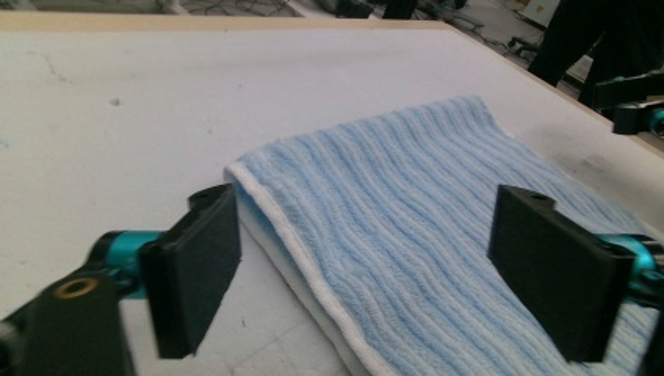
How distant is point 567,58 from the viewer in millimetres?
1255

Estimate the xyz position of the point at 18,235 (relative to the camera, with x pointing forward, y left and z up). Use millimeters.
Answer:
(135, 125, -19)

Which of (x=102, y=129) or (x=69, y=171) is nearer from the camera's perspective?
(x=69, y=171)

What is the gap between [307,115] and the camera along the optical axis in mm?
256

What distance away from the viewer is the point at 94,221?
0.15m

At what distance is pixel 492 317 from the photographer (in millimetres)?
173

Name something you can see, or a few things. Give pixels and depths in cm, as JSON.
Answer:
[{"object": "towel", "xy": [407, 227], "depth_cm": 20.1}]

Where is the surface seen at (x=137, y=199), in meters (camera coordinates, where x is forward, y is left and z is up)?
(0.162, 0.094, -0.006)

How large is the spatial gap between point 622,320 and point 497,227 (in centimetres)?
17.2

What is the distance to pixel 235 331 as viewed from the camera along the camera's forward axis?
13.3 cm

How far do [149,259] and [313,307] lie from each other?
0.10 metres

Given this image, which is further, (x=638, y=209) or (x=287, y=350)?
(x=638, y=209)

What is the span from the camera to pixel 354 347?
5.57 inches

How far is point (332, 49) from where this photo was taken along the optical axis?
0.36 metres

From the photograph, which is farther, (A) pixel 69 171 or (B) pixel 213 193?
(A) pixel 69 171

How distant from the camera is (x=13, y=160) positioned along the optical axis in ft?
0.52

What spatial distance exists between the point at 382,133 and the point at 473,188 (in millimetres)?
78

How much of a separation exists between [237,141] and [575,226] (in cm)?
18.1
